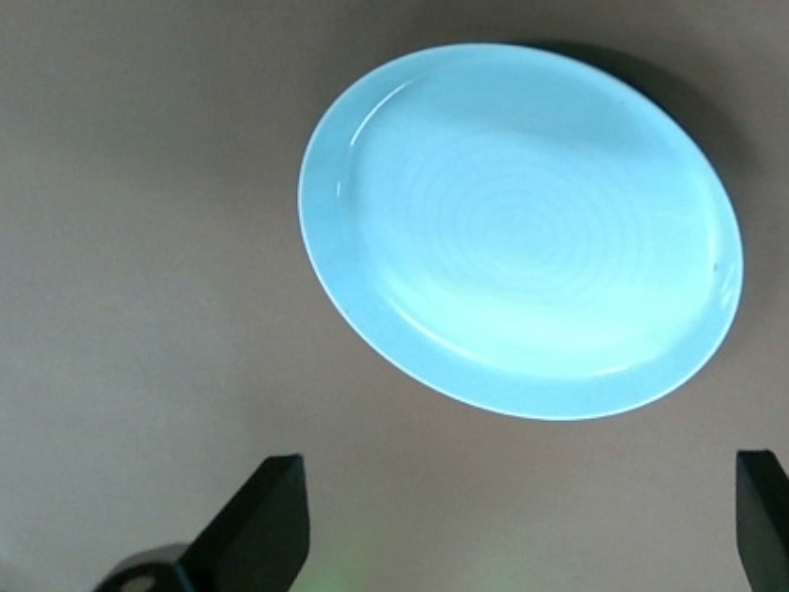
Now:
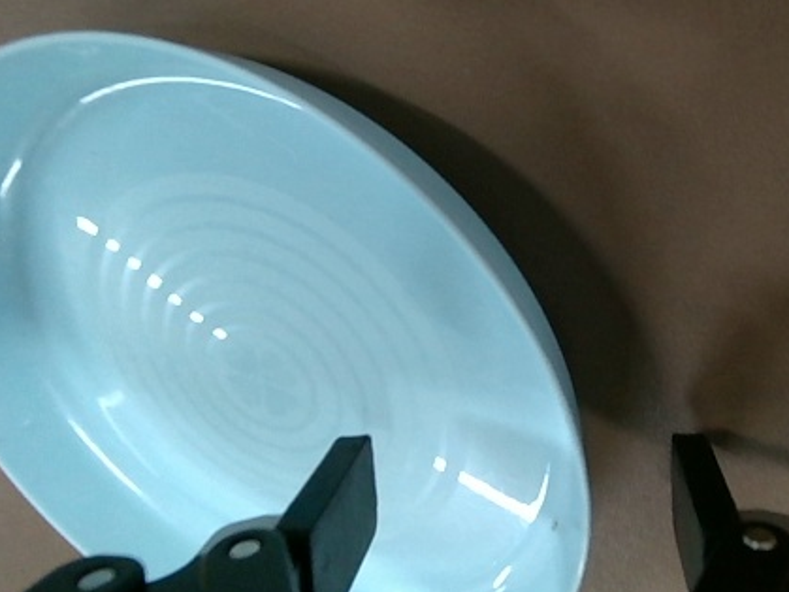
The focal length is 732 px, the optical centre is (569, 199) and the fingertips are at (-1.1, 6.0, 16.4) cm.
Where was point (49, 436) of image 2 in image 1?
[396, 328]
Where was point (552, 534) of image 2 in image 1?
[715, 274]
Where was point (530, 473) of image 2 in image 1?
[699, 236]
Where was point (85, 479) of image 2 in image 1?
[424, 352]
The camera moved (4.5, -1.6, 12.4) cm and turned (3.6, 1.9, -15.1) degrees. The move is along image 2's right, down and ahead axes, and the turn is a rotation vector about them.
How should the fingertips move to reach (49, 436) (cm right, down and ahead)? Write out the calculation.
Match in image 1: (396, 328)
Lens distortion: small
With the camera's turn undone = (396, 328) rotated by (-3.6, -1.9, 15.1) degrees = (334, 323)
Disparity in x = 334 - 49 = 285 px
Pixels from centre = 334 - 569 = -235 px
Depth = (focal length * move right - pixels from centre * move ahead) / disparity = (732 * 4.5 - (-235) * 12.4) / 285 = (3294 - (-2914)) / 285 = 6208 / 285 = 21.8 cm
Right of the camera: about -15.7 cm
Down from the camera: about 7.2 cm
Offset = (right, down, depth) - fingertips = (-15.7, 7.2, 21.8) - (-1.1, 6.0, 16.4) = (-14.6, 1.2, 5.4) cm
Would closing now pinch that exact spot? no
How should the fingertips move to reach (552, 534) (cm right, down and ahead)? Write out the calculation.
Match in image 1: (715, 274)
Lens distortion: small
With the camera's turn undone = (715, 274) rotated by (-3.6, -1.9, 15.1) degrees = (661, 352)
Disparity in y = 352 - 534 = -182 px
Pixels from centre = 352 - 199 = 153 px
Depth = (focal length * move down - pixels from centre * move ahead) / disparity = (732 * (-1.6) - 153 * 12.4) / (-182) = (-1171.2 - 1897.2) / (-182) = -3068.4 / (-182) = 16.9 cm
Right of the camera = (x - centre x) * depth / focal length = (552 - 569) * 16.9 / 732 = -0.4 cm
Down from the camera = (y - centre y) * depth / focal length = (534 - 199) * 16.9 / 732 = 7.7 cm
Offset = (right, down, depth) - fingertips = (-0.4, 7.7, 16.9) - (-1.1, 6.0, 16.4) = (0.7, 1.7, 0.5) cm
Would closing now pinch that exact spot? no
